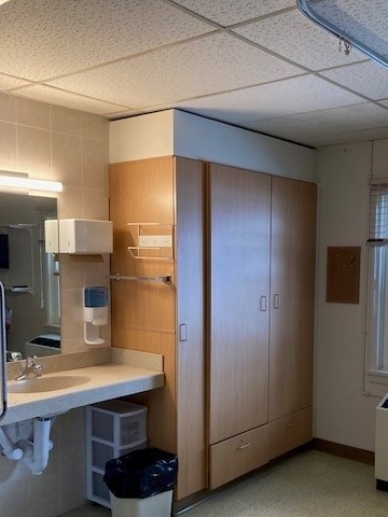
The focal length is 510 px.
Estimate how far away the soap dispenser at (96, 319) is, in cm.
325.0
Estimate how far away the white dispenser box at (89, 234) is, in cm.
305.3
